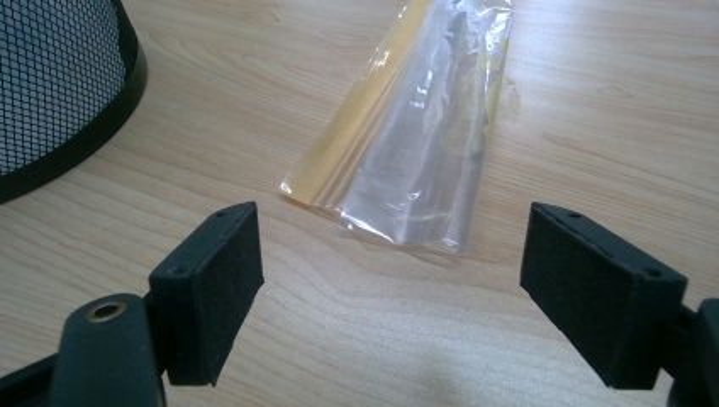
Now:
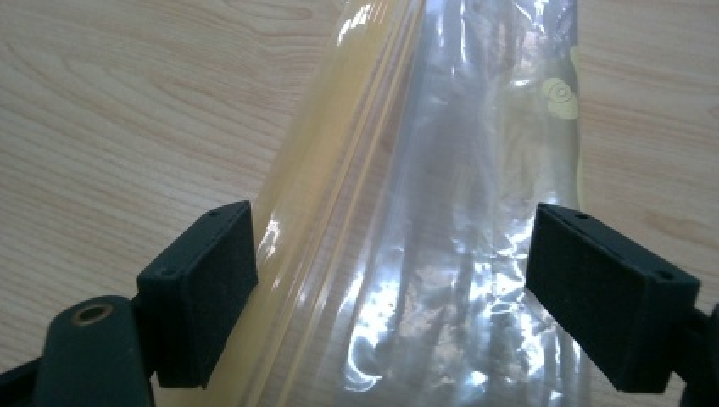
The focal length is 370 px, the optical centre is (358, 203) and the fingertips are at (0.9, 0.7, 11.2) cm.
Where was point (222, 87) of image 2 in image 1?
[319, 69]
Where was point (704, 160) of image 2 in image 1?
[586, 112]
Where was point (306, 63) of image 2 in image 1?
[363, 61]
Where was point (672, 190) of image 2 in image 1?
[562, 124]
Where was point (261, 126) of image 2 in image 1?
[338, 86]
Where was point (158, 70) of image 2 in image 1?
[288, 61]
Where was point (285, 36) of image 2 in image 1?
[353, 48]
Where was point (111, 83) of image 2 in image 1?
[265, 67]
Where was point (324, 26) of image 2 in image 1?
[373, 44]
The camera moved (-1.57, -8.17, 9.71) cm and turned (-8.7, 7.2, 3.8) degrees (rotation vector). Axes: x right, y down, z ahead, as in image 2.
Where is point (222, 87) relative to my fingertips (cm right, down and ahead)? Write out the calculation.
Same point in image 1: (319, 69)
Lens distortion: small
Corrected for the turn = (319, 69) rotated by (8.7, -7.2, -3.8) degrees = (255, 2)
Parallax in y = 2 - 87 = -85 px
Pixels from centre = 2 - 203 = -201 px
Depth = (focal length × move down - pixels from centre × move ahead) / parallax = (370 × (-8.17) - (-201) × 9.71) / (-85) = (-3022.9 - (-1951.71)) / (-85) = -1071.19 / (-85) = 12.6 cm
Right of the camera = (x - centre x) × depth / focal length = (222 - 358) × 12.6 / 370 = -4.6 cm
Down from the camera = (y - centre y) × depth / focal length = (87 - 203) × 12.6 / 370 = -4.0 cm
Offset = (right, down, depth) - fingertips = (-4.6, -4.0, 12.6) - (0.9, 0.7, 11.2) = (-5.5, -4.7, 1.4) cm
If I closed now, would that point be between the fingertips? no
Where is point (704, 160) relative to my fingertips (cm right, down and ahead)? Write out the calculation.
Same point in image 1: (586, 112)
Lens distortion: small
Corrected for the turn = (586, 112) rotated by (8.7, -7.2, -3.8) degrees = (528, 44)
Parallax in x = 528 - 704 = -176 px
Pixels from centre = 528 - 358 = 170 px
Depth = (focal length × move right - pixels from centre × move ahead) / parallax = (370 × (-1.57) - 170 × 9.71) / (-176) = (-580.9 - 1650.7) / (-176) = -2231.6 / (-176) = 12.7 cm
Right of the camera = (x - centre x) × depth / focal length = (704 - 358) × 12.7 / 370 = 11.9 cm
Down from the camera = (y - centre y) × depth / focal length = (160 - 203) × 12.7 / 370 = -1.5 cm
Offset = (right, down, depth) - fingertips = (11.9, -1.5, 12.7) - (0.9, 0.7, 11.2) = (11.0, -2.2, 1.5) cm
If I closed now, would that point be between the fingertips? no
